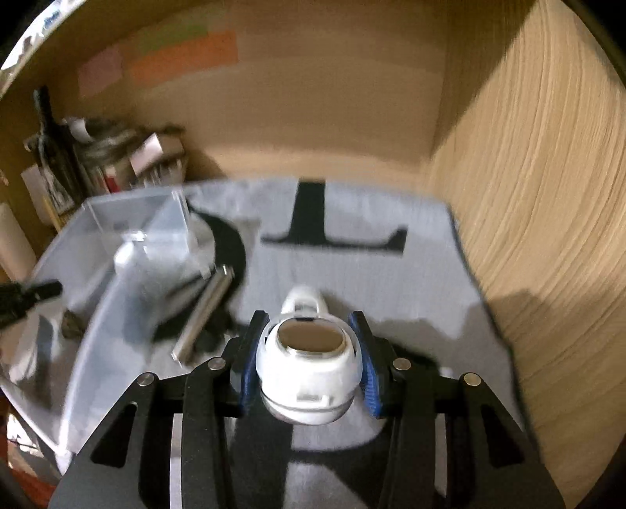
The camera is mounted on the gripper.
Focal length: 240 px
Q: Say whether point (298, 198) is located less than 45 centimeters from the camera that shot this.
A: yes
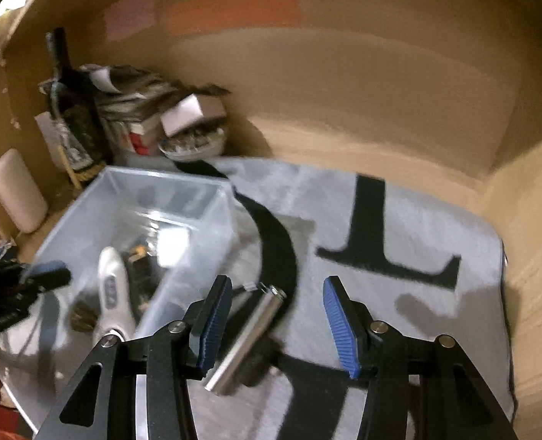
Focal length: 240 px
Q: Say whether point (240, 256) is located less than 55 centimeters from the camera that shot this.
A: yes
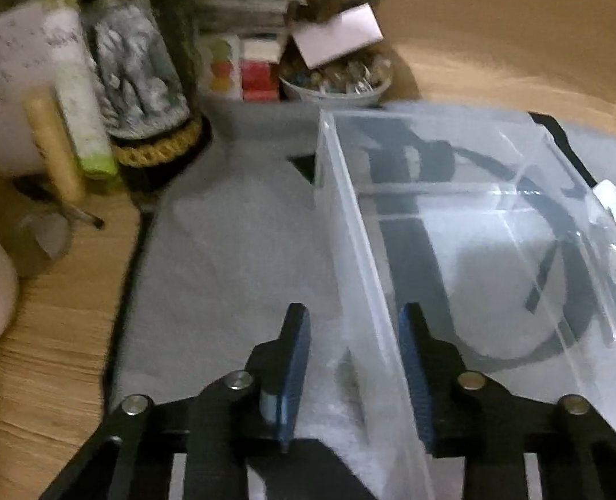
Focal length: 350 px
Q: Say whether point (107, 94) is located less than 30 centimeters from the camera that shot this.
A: yes
